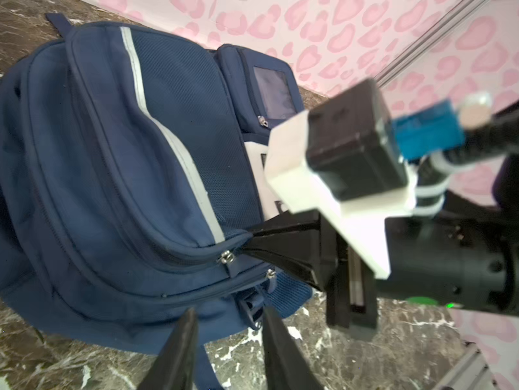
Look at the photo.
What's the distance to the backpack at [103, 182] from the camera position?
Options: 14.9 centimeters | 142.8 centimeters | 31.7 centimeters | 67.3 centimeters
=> 14.9 centimeters
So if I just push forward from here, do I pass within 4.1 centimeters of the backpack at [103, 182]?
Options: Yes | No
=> No
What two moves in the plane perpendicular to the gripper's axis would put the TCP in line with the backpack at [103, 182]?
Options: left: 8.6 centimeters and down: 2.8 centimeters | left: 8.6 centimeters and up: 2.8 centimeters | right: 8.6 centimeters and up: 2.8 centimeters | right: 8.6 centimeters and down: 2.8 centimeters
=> left: 8.6 centimeters and up: 2.8 centimeters
